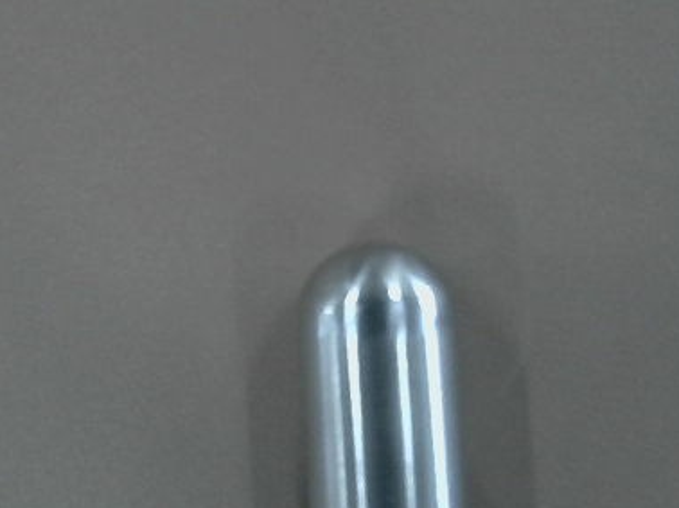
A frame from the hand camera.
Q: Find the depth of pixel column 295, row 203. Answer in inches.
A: about 5.6 inches
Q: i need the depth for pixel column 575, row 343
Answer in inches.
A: about 5.7 inches
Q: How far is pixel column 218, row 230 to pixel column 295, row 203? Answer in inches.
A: about 0.6 inches
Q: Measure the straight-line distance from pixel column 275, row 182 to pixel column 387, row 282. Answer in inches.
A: about 1.0 inches
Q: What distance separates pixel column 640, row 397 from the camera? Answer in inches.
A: about 5.7 inches
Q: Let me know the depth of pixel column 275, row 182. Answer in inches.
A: about 5.6 inches
